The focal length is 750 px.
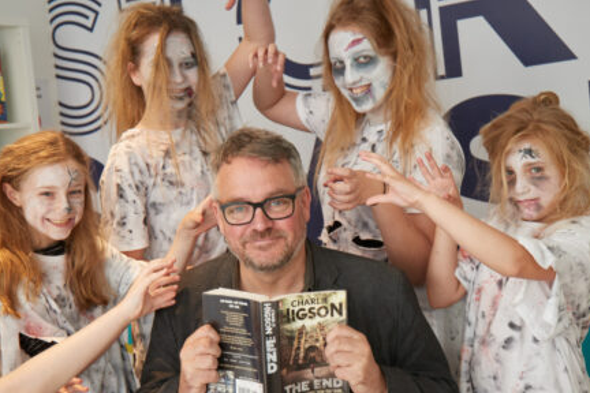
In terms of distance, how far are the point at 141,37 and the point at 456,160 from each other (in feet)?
4.14

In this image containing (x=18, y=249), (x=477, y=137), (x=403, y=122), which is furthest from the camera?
(x=477, y=137)

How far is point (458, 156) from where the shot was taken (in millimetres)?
2637

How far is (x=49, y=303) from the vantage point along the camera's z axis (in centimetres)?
225

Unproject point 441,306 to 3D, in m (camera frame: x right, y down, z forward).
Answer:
(0.49, 0.37, 2.48)

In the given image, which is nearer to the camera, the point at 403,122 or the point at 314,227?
the point at 403,122

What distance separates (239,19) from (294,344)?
2.67 meters

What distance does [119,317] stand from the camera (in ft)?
6.72

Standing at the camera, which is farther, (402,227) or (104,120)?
(104,120)

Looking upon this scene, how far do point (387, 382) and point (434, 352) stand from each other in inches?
10.4

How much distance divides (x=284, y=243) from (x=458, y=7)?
184cm

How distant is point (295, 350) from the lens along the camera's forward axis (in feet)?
6.05

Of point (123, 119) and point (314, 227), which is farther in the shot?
point (314, 227)

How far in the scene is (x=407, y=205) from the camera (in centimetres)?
223

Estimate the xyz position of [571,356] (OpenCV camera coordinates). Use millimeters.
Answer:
(824, 479, 2223)

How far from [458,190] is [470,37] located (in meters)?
1.22

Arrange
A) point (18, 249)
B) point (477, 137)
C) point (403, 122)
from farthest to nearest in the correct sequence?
point (477, 137) → point (403, 122) → point (18, 249)

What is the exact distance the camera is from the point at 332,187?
2.43 m

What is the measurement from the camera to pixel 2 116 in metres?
4.10

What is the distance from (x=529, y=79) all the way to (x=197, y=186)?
158 cm

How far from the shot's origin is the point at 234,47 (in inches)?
164

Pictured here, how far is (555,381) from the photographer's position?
7.15 ft

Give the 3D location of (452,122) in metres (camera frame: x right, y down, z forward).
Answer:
(0.75, -0.35, 3.56)
